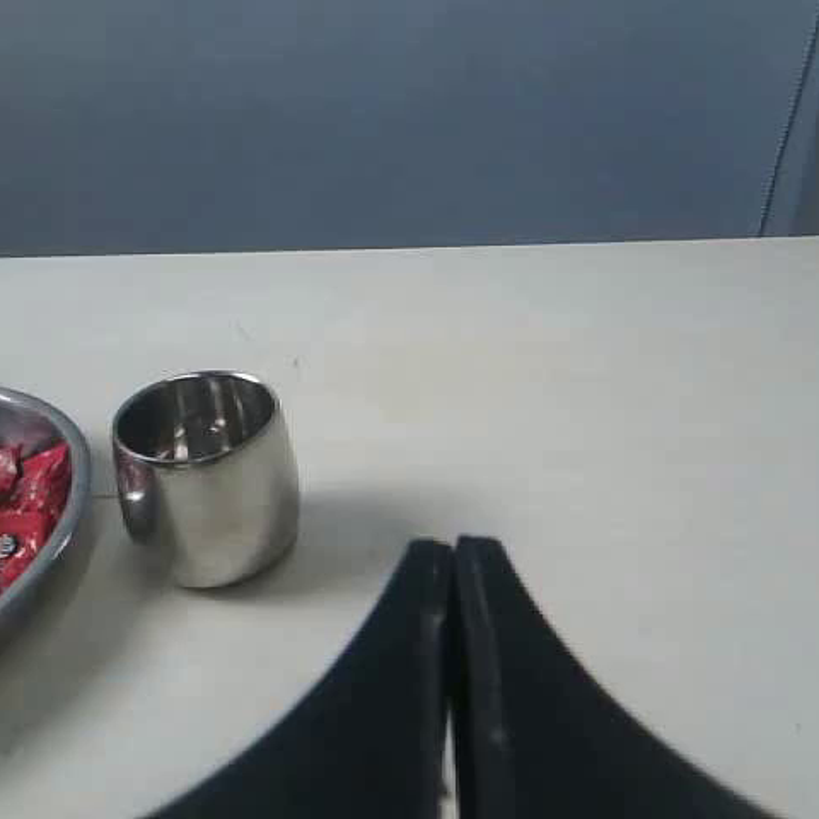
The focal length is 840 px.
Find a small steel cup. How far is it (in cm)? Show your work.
Location: (200, 439)
Endpoints: (181, 375), (232, 580)
Size in the image = sqrt((232 - 181)^2 + (580 - 375)^2) = 211 px
True size: about 9.2 cm
Distance from the camera = focal length * true size / size in the image = 840 * 9.2 / 211 = 36.6 cm
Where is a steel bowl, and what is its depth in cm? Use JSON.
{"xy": [4, 417], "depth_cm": 43.2}
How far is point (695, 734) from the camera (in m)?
0.306
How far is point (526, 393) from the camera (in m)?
0.494
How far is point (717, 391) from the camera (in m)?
0.493
